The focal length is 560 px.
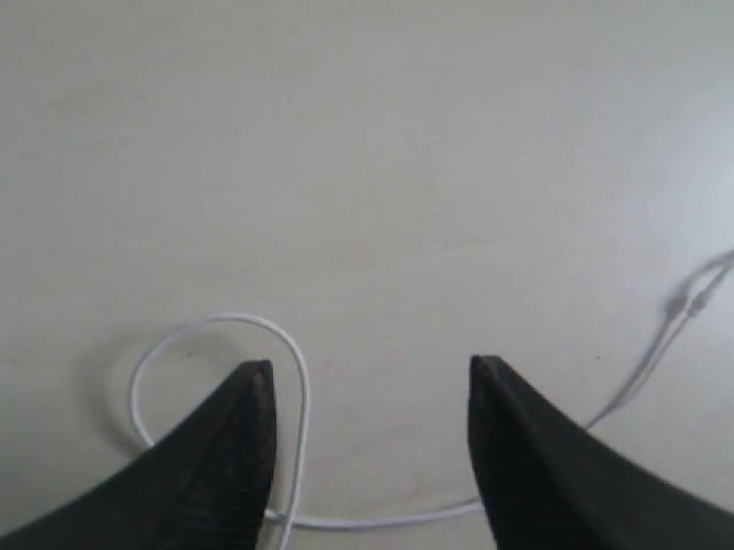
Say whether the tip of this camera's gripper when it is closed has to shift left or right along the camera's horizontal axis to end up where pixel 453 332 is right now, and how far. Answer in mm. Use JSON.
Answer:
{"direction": "right", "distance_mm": 26}

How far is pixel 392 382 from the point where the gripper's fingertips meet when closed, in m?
0.050

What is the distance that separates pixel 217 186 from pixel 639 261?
0.479ft

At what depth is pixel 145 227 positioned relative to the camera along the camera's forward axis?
0.516 ft

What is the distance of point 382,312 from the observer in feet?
0.562

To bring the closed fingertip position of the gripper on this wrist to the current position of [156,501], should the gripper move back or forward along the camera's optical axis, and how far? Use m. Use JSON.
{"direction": "back", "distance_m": 0.051}

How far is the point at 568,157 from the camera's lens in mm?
201

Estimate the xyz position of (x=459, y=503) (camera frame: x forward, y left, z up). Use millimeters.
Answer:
(167, -28, -75)

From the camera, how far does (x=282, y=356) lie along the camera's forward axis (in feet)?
0.528

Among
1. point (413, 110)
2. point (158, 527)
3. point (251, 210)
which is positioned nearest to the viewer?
point (158, 527)

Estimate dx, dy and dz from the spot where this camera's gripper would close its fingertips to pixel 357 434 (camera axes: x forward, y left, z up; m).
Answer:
(0.043, 0.004, -0.021)

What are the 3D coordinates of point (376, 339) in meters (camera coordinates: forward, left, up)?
(0.169, -0.004, -0.027)

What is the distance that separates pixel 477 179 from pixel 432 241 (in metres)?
0.028

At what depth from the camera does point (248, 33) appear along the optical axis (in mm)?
176

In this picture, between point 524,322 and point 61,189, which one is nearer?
point 61,189

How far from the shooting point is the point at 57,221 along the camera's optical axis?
15.2 centimetres

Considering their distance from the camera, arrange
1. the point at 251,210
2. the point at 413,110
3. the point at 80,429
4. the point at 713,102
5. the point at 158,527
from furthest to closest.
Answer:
the point at 713,102 > the point at 413,110 > the point at 251,210 > the point at 80,429 > the point at 158,527

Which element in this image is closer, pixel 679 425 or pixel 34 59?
pixel 34 59

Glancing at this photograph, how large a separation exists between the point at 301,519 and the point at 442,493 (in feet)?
0.137

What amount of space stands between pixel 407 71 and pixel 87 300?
0.120 m

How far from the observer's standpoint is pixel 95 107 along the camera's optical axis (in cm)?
16.0

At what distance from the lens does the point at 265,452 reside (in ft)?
0.356

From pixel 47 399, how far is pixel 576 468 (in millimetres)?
128

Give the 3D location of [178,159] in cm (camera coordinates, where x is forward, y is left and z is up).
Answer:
(16.3, 5.4, 2.6)

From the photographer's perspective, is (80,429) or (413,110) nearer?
(80,429)

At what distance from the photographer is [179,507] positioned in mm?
67

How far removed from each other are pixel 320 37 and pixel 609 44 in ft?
0.367
